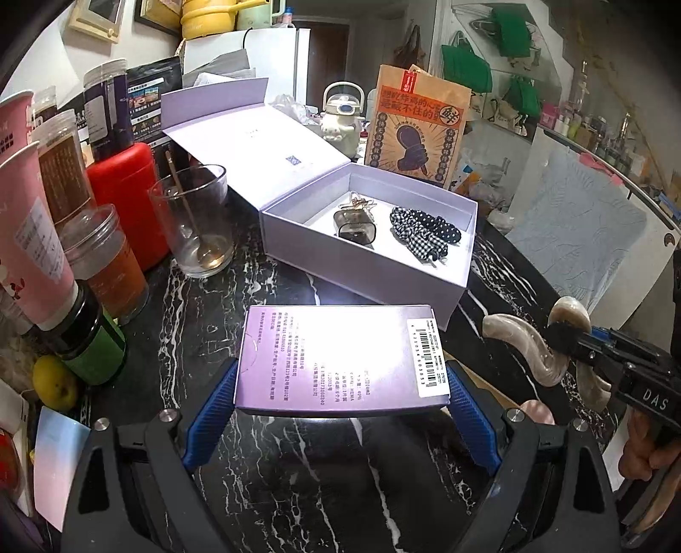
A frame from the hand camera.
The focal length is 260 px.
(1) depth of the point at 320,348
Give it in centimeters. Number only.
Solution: 10.7
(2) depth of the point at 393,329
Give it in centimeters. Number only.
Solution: 11.3
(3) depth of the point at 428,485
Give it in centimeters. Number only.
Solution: 14.0
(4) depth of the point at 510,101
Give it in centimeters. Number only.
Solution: 152.0
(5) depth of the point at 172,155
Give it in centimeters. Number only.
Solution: 29.3
